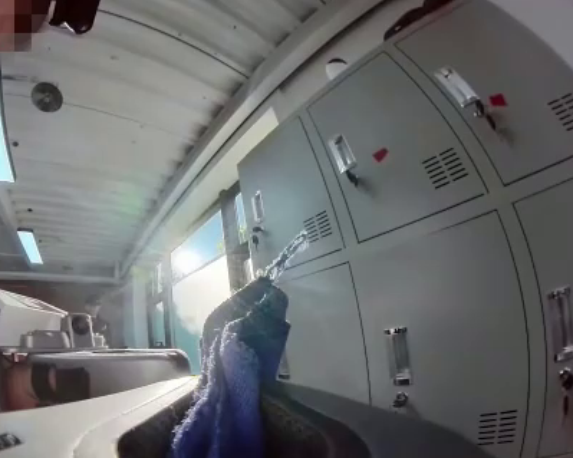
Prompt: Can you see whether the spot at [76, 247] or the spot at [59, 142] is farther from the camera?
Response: the spot at [76, 247]

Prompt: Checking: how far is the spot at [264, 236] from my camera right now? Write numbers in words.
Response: sixty-four centimetres

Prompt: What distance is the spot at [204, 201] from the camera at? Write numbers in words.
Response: two hundred seventeen centimetres

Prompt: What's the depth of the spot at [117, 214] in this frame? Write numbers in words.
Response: two hundred fifteen centimetres

